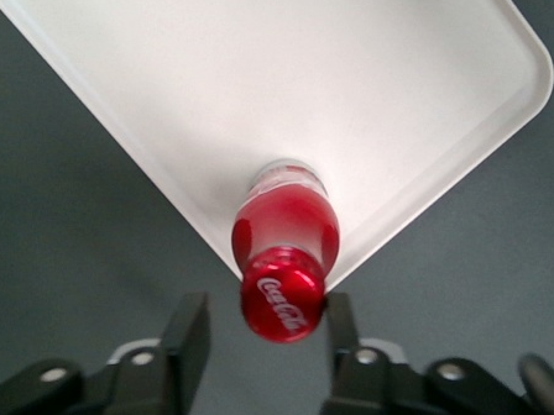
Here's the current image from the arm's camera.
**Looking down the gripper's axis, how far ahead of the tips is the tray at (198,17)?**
6.5 inches along the approach axis.

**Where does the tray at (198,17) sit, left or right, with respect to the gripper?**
Confirmed: left.

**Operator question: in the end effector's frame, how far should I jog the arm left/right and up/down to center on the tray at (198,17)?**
Move 2.0 inches left and 4.7 inches up.

